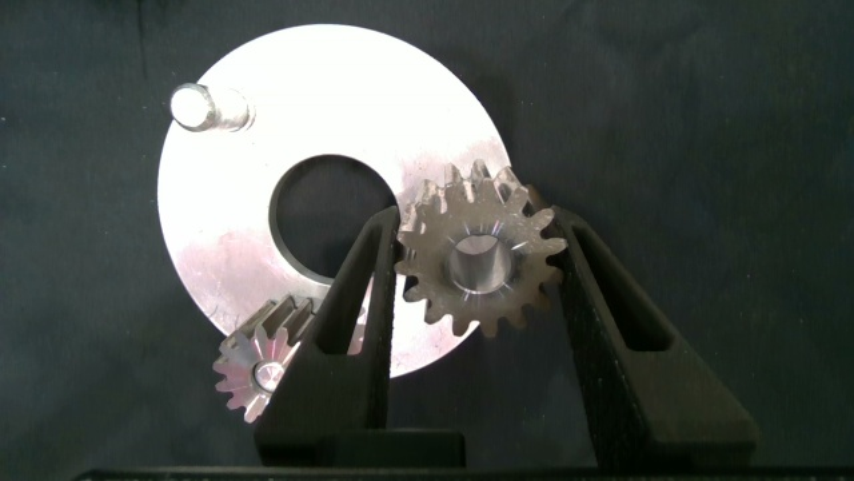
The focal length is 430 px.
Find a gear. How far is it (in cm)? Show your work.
Position in the image: (502, 255)
Opposite edges: (404, 217), (548, 280)
Size in pixels = √((548 - 404)² + (280 - 217)²) = 157 px
True size ≈ 3.7 cm
Distance = focal length × true size / size in pixels = 430 × 3.7 / 157 = 10.1 cm
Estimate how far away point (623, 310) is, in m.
0.089
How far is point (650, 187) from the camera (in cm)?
16.1
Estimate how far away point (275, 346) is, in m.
0.152
